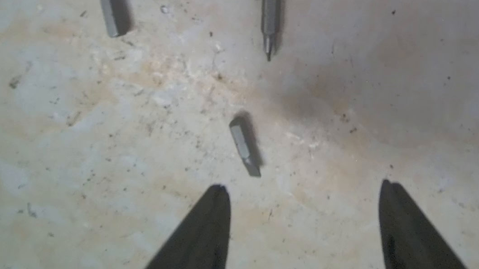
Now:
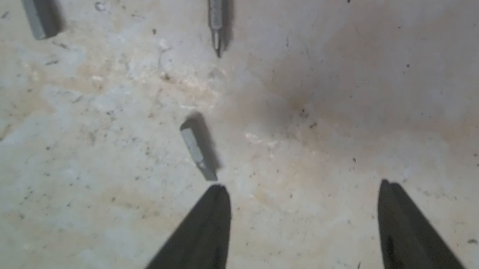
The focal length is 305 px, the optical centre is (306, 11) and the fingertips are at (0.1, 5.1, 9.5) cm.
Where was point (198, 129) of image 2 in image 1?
[245, 127]
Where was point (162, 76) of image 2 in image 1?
[216, 75]
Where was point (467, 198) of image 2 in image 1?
out of view
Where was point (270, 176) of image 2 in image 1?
[309, 177]
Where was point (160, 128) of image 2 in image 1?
[210, 123]
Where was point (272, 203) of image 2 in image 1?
[309, 203]
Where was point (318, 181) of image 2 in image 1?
[355, 185]
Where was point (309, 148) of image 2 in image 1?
[348, 152]
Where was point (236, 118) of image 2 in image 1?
[280, 119]
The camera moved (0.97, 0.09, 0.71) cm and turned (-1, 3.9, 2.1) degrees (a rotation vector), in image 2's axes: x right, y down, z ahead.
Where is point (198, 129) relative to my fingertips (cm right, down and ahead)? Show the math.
Match in image 1: (245, 127)
Lens distortion: small
Corrected for the turn = (245, 127) rotated by (1, -3.9, -2.1) degrees = (228, 125)
Shift in x = 228 - 198 = 30 px
Pixels from centre = 228 - 306 = -78 px
Depth = (focal length * move right - pixels from centre * move ahead) / shift = (305 * 0.97 - (-78) * 0.71) / 30 = (295.85 - (-55.38)) / 30 = 351.23 / 30 = 11.7 cm
Right of the camera ≈ -4.1 cm
Down from the camera ≈ 4.2 cm
Offset = (right, down, depth) - fingertips = (-4.1, 4.2, 11.7) - (0.1, 5.1, 9.5) = (-4.2, -0.9, 2.2) cm
Between the fingers? no
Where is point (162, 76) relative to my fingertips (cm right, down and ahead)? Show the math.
Match in image 1: (216, 75)
Lens distortion: small
Corrected for the turn = (216, 75) rotated by (1, -3.9, -2.1) degrees = (196, 75)
Shift in x = 196 - 162 = 34 px
Pixels from centre = 196 - 306 = -110 px
Depth = (focal length * move right - pixels from centre * move ahead) / shift = (305 * 0.97 - (-110) * 0.71) / 34 = (295.85 - (-78.1)) / 34 = 373.95 / 34 = 11.0 cm
Right of the camera = (x - centre x) * depth / focal length = (162 - 306) * 11.0 / 305 = -5.2 cm
Down from the camera = (y - centre y) * depth / focal length = (76 - 11) * 11.0 / 305 = 2.3 cm
Offset = (right, down, depth) - fingertips = (-5.2, 2.3, 11.0) - (0.1, 5.1, 9.5) = (-5.3, -2.8, 1.5) cm
Between the fingers? no
